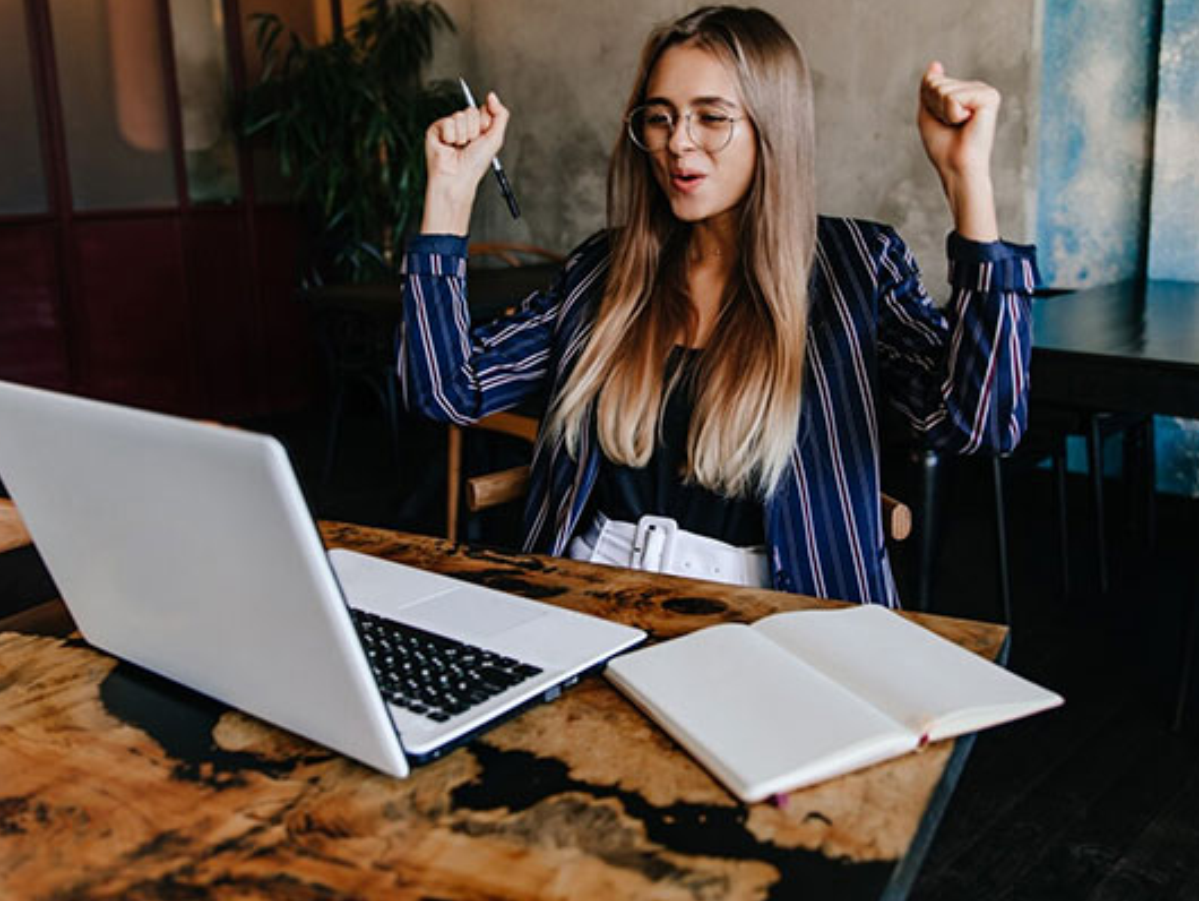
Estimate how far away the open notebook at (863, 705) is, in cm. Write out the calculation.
Endpoints: (607, 665), (1061, 702)
True size ≈ 35.5 cm
Size in the image = sqrt((1061 - 607)^2 + (702 - 665)^2) = 456 px
Focal length ≈ 1090 px
Distance from the camera = focal length * true size / size in the image = 1090 * 35.5 / 456 = 84.9 cm
